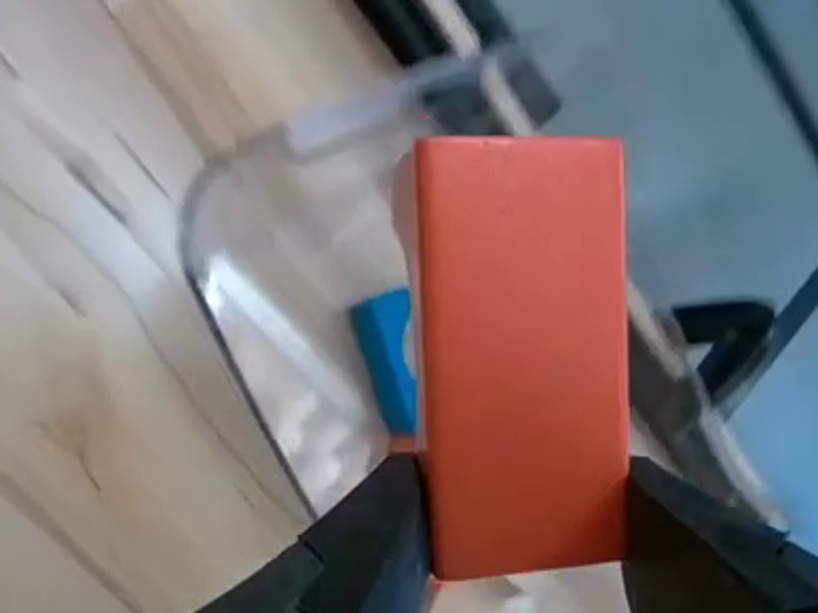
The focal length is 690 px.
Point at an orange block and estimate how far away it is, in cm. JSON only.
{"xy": [518, 216], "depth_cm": 9.1}
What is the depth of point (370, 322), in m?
0.296
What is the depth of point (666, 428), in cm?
38.6
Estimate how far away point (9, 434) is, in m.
0.257
